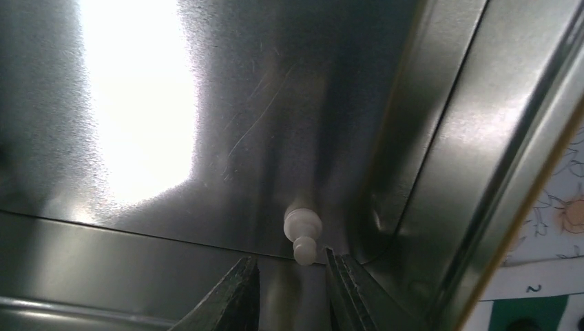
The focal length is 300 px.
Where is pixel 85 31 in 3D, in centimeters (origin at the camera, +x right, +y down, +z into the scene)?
(-7.0, -4.6, 9.8)

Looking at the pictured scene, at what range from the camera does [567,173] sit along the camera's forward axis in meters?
0.12

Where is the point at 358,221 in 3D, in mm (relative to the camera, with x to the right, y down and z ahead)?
(28, 23, 126)

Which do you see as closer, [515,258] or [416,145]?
[416,145]

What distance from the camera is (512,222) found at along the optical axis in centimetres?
6.6

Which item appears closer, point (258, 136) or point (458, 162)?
point (458, 162)

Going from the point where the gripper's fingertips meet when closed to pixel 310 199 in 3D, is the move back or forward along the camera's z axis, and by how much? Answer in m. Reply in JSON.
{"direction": "forward", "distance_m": 0.027}

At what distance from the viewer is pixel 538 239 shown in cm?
13.5

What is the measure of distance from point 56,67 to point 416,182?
14.0 centimetres

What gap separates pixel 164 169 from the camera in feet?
0.39

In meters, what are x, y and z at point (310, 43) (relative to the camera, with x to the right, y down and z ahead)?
(0.006, -0.042, 0.100)

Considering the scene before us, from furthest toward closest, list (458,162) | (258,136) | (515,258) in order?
(515,258) > (258,136) > (458,162)

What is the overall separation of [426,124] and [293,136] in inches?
1.98

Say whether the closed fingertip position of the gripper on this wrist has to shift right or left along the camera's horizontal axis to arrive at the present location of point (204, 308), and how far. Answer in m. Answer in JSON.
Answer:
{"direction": "left", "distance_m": 0.021}

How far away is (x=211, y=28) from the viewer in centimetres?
9.8

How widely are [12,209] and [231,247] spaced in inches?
3.70

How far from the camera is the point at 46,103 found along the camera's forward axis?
4.22 inches

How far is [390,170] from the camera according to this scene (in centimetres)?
11.8

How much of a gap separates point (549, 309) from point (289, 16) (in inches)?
7.37

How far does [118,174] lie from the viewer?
11.8 cm

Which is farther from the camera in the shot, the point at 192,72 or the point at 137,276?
the point at 137,276

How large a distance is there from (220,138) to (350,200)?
5.8 cm

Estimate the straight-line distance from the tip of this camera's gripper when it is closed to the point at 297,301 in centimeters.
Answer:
4.7

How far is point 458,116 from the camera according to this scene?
99 millimetres

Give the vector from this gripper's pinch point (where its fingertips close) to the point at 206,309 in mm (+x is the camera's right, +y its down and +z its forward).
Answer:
(-20, -4, -33)

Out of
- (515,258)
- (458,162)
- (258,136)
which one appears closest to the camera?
(458,162)

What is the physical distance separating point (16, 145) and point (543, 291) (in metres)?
0.24
